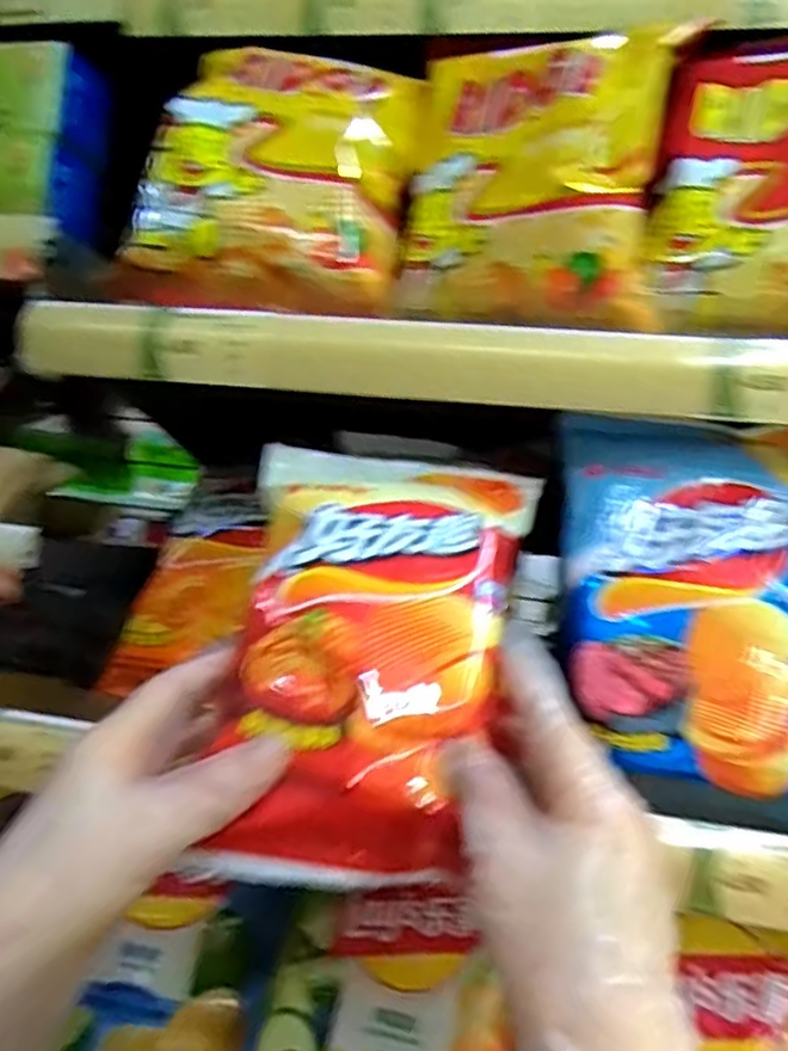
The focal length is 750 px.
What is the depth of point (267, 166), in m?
0.386
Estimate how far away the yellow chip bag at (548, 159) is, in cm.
39.4
